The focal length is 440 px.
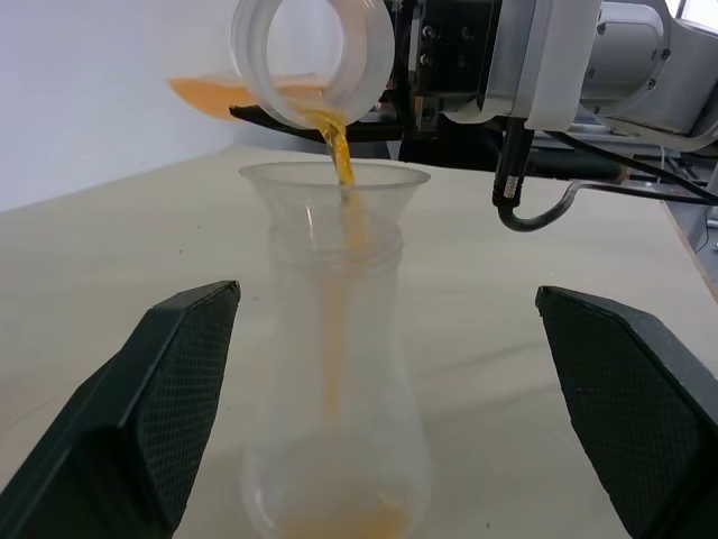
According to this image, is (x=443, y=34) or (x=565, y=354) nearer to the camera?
(x=565, y=354)

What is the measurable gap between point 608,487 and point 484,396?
188 millimetres

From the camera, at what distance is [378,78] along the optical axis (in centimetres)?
17.0

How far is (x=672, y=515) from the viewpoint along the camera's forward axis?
0.061 metres

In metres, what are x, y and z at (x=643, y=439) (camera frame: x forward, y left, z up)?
(0.066, -0.043, -0.025)

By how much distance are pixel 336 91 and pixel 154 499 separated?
15.6 cm

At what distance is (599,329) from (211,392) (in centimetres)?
7.1

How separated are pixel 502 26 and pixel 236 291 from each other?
12.6cm

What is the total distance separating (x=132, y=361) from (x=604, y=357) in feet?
0.248

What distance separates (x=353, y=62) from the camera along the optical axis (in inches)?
6.73

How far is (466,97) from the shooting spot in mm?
168

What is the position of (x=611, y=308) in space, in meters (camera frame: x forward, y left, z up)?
(0.078, -0.045, -0.007)

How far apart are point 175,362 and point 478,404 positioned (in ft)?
0.705

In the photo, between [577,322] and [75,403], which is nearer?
[75,403]

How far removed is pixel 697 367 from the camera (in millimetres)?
64

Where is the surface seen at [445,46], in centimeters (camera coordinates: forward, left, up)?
(15.6, -3.1, 8.0)

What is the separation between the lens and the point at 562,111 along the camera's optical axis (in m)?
0.147

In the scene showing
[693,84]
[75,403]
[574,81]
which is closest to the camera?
[75,403]

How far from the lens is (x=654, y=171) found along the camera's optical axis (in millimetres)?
289

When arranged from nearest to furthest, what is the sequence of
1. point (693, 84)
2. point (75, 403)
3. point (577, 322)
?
point (75, 403)
point (577, 322)
point (693, 84)

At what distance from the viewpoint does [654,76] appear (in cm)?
20.9

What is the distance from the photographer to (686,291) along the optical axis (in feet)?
1.305
